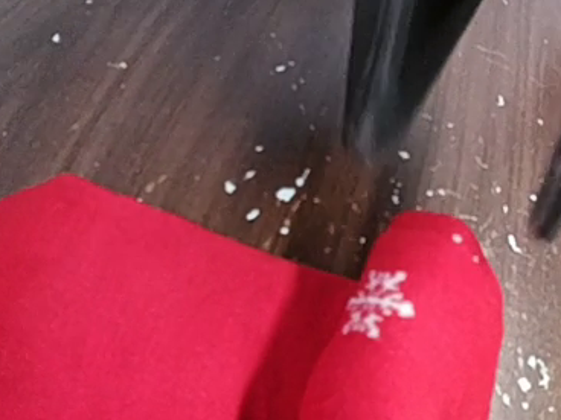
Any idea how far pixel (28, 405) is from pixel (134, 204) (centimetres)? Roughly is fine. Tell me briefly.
Roughly 5 centimeters in a straight line.

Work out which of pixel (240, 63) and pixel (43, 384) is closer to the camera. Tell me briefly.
Pixel (43, 384) is closer.

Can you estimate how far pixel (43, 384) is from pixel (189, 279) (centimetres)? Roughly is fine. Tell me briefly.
Roughly 4 centimeters.

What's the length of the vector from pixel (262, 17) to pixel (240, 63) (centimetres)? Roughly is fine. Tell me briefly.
I get 3 centimeters.

